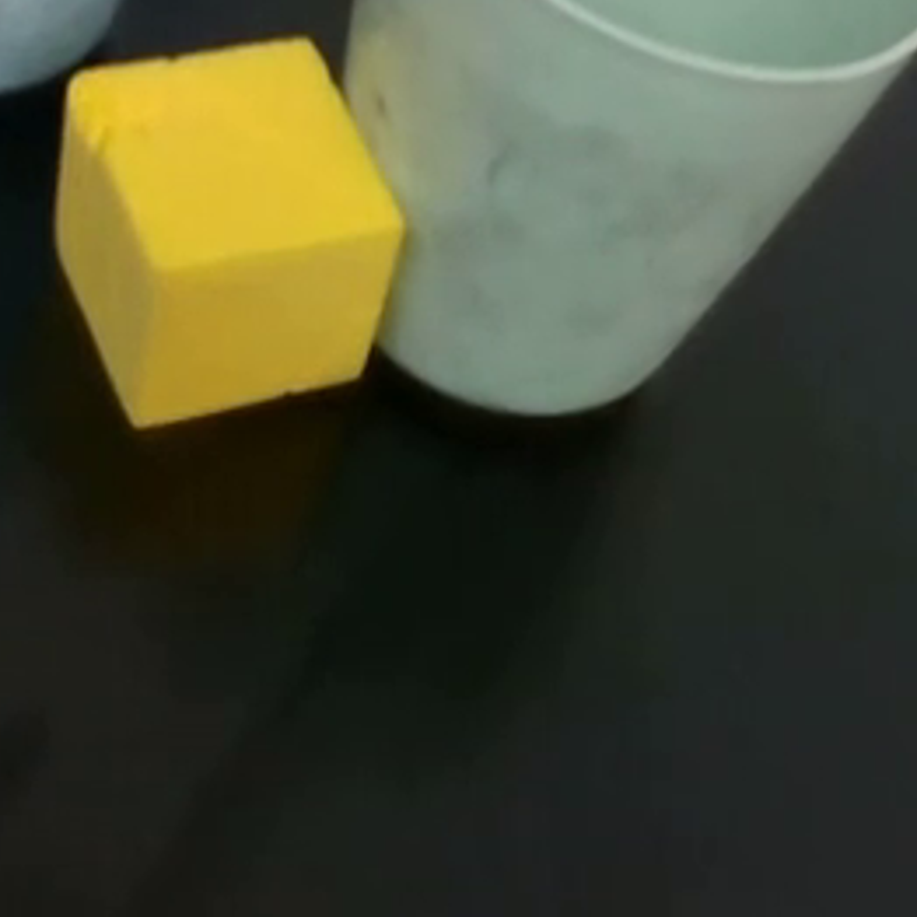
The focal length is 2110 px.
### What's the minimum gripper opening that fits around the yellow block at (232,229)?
5.1 centimetres

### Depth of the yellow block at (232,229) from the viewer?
29.1 centimetres

